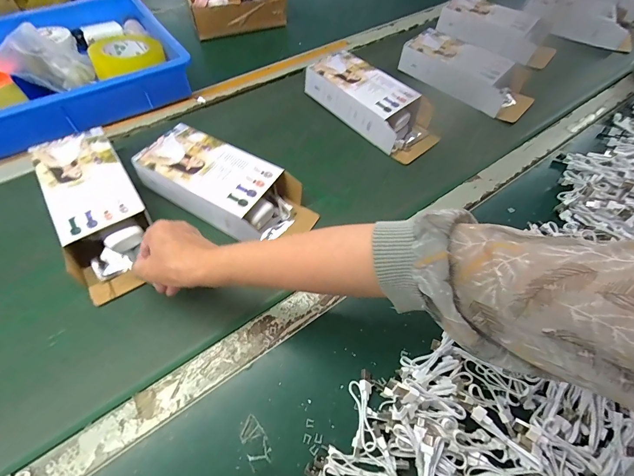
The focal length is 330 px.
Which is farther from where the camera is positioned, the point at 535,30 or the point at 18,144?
the point at 535,30

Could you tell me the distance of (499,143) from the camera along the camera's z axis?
629 mm

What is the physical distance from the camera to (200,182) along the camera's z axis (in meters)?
0.447

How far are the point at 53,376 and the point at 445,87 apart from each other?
0.773 m

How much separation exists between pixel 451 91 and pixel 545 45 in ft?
0.950

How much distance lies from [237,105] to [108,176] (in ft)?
0.866

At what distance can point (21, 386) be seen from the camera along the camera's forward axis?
0.377 metres

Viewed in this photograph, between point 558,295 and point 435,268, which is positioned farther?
point 435,268

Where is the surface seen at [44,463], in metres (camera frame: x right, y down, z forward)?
(-0.256, 0.211, 0.312)

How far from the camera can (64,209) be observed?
41.3 cm

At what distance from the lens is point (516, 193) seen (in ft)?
1.623

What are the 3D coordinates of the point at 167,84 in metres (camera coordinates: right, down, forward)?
(-0.253, -0.261, 0.564)

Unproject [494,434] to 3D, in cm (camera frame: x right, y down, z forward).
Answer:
(17.0, 18.9, 31.8)

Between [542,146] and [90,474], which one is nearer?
[90,474]

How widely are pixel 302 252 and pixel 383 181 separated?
28.4 cm

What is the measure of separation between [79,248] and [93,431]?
0.217 meters

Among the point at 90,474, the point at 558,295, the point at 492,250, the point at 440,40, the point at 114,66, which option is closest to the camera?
the point at 558,295

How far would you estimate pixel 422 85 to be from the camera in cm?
60.0

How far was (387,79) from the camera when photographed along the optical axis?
57.7 cm

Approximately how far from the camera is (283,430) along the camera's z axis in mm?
329

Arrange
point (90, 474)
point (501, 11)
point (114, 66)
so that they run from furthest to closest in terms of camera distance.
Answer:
point (501, 11), point (114, 66), point (90, 474)

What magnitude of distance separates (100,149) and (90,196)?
0.090 m

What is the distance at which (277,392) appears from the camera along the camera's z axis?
34.6cm
